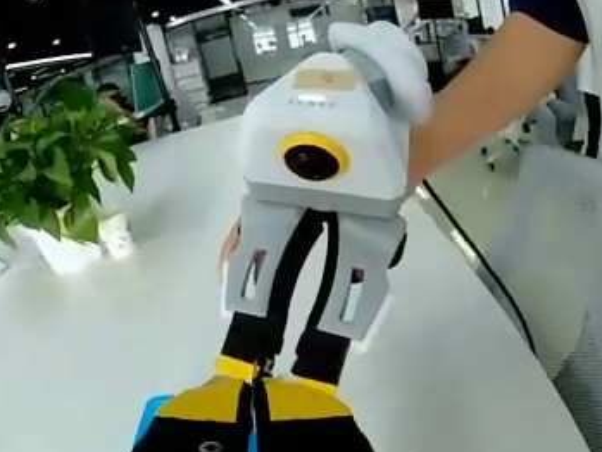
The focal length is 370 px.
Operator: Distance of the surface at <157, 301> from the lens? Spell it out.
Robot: Forty-seven centimetres.
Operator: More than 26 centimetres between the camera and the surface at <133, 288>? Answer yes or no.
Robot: Yes.
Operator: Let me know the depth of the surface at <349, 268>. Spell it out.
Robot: Seventeen centimetres.
